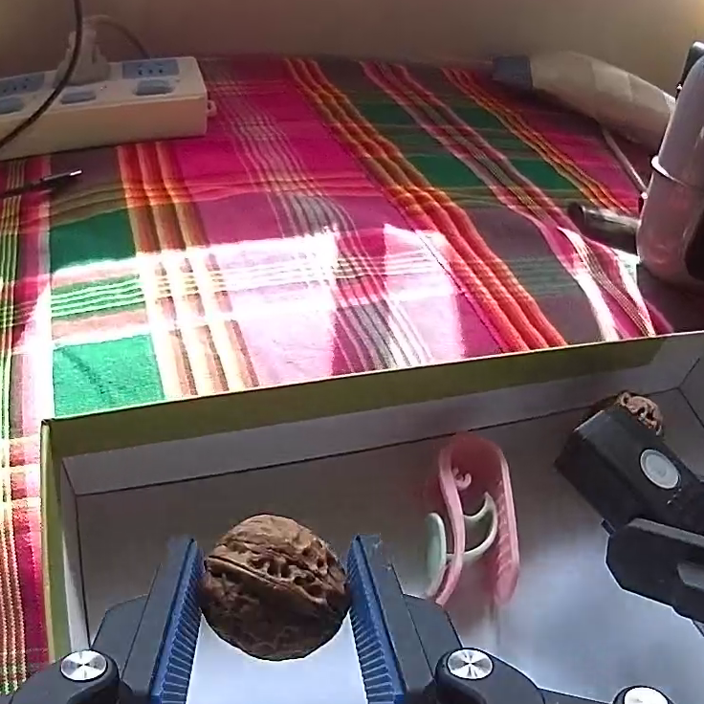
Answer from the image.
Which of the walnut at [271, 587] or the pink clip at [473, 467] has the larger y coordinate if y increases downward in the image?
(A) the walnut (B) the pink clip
A
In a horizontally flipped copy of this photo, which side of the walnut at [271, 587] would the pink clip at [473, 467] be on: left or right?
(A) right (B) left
B
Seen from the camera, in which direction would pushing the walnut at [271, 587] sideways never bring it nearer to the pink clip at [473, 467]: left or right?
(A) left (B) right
A
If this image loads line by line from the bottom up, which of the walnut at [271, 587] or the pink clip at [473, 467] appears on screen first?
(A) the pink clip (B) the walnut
B
